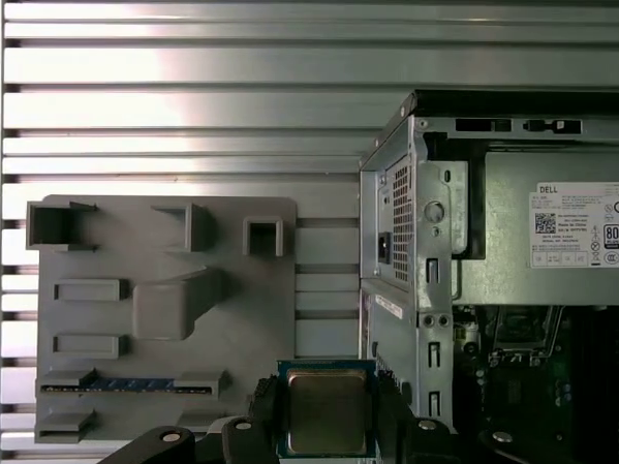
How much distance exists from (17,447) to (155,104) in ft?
1.052

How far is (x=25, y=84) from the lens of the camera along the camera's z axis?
1.163ft

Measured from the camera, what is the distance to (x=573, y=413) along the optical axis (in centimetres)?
34.2

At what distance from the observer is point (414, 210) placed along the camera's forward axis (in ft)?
0.615

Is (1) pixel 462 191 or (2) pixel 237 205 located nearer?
(1) pixel 462 191

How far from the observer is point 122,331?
343 millimetres

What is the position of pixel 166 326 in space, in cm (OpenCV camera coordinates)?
(-7.3, 4.8, 20.6)

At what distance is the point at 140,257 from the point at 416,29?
0.315m

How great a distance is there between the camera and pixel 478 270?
200 millimetres

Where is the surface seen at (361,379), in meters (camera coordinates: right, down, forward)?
(0.019, 0.054, 0.150)

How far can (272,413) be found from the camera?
12.7 cm

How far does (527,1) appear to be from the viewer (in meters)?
0.369

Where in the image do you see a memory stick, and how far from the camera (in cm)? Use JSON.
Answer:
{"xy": [118, 385], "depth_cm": 32.7}

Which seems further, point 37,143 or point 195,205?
point 37,143

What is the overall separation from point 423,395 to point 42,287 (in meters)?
0.321

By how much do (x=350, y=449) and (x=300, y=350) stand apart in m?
0.207

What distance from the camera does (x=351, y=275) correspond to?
14.07 inches

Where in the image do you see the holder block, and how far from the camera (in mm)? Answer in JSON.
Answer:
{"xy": [164, 311], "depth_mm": 207}

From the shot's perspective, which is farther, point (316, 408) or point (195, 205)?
point (195, 205)
